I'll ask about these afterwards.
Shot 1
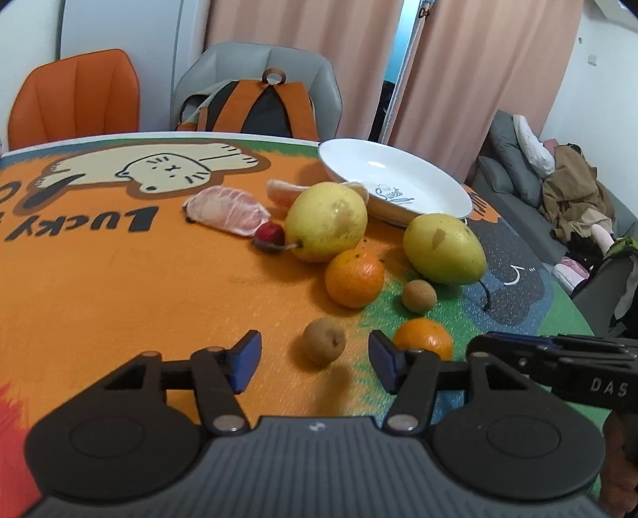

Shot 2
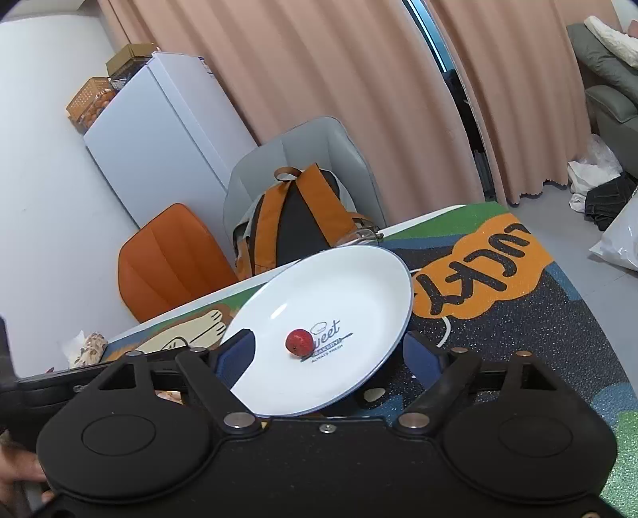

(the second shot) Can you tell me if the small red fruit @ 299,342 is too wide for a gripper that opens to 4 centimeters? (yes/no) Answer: no
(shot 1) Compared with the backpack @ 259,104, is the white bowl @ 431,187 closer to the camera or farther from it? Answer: closer
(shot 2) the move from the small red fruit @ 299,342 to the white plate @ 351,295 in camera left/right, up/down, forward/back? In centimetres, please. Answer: 5.0 centimeters right; 3.9 centimeters up; 4.0 centimeters forward
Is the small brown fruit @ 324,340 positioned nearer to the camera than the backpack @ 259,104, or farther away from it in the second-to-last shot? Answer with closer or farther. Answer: closer
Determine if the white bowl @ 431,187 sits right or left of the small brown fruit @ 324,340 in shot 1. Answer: right
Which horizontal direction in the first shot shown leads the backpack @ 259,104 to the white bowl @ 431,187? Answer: right
